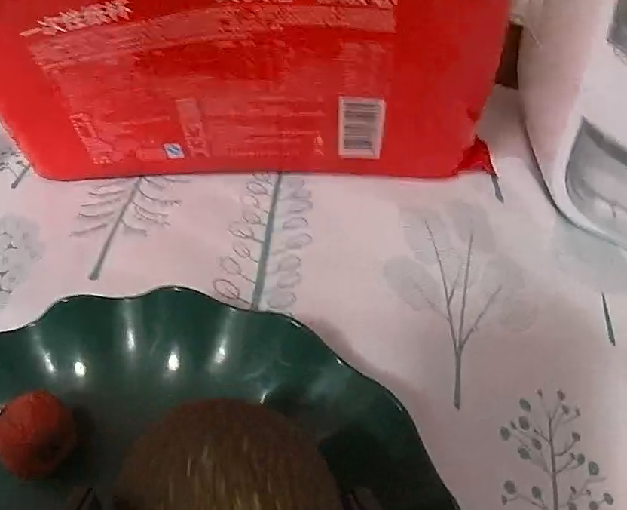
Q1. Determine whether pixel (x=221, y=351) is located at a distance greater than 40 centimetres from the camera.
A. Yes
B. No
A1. B. No

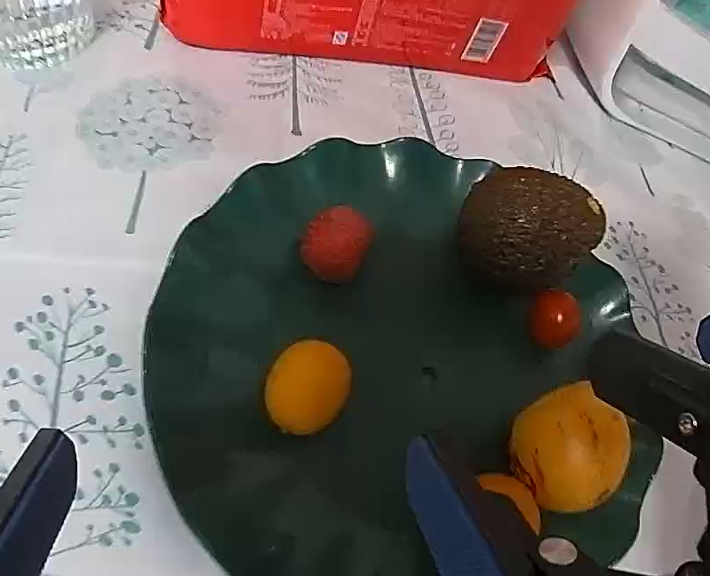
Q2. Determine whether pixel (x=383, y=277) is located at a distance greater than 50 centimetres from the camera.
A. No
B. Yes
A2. A. No

